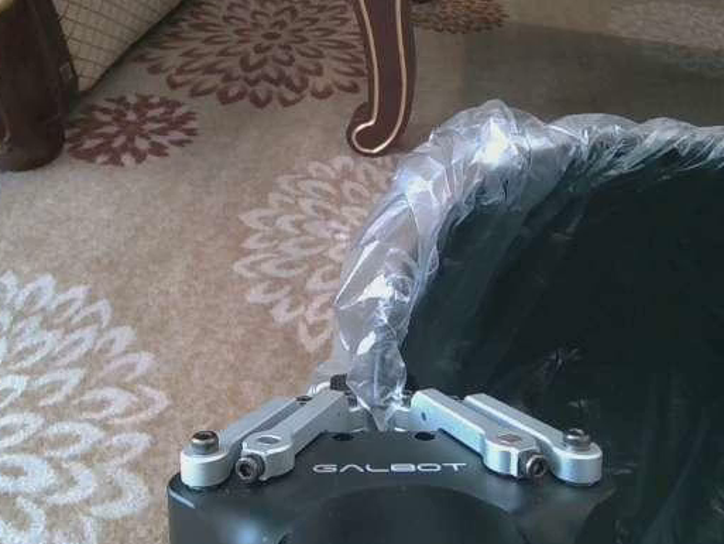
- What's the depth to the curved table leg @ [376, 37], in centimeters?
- about 75.8 centimeters
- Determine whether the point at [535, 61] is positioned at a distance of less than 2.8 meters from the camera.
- yes
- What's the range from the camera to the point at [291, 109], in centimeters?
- about 97.5 centimeters
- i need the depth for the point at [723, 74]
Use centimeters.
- about 119.3 centimeters
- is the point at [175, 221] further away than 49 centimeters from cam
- yes
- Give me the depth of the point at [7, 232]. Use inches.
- about 28.1 inches
